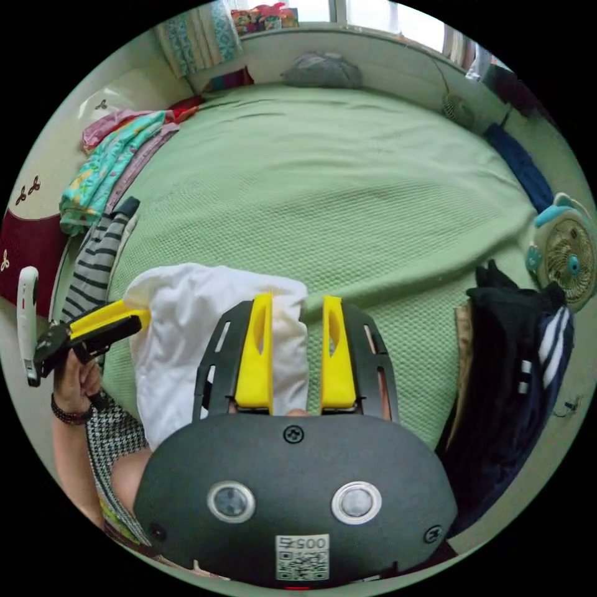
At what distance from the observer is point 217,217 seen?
0.830ft

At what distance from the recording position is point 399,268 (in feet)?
0.686

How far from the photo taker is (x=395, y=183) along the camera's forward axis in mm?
243

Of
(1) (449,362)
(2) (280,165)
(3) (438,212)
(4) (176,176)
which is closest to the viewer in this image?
(1) (449,362)

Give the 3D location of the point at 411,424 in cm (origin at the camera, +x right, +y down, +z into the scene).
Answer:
(15.1, 16.3, 16.8)

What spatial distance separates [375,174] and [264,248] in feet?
0.807

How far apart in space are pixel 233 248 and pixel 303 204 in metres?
0.126

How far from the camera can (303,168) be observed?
0.267m

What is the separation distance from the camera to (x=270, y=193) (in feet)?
0.841

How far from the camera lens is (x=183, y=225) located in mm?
256

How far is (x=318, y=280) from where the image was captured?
217mm

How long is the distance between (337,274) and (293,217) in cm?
10.9

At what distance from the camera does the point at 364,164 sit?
0.861 feet

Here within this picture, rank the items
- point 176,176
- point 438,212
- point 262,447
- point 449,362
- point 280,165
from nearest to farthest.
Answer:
1. point 262,447
2. point 449,362
3. point 438,212
4. point 280,165
5. point 176,176

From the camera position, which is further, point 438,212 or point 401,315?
point 438,212

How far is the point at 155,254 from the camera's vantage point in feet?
0.814

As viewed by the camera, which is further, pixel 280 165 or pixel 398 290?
pixel 280 165

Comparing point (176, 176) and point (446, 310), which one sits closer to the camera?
point (446, 310)

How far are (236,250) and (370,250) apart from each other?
0.621 feet

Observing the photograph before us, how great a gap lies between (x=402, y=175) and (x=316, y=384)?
0.389 meters

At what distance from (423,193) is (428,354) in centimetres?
28.1

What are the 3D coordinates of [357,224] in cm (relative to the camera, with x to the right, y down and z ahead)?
(8.9, -11.3, 23.6)

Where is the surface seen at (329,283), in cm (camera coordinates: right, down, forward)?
(3.9, -2.2, 21.3)
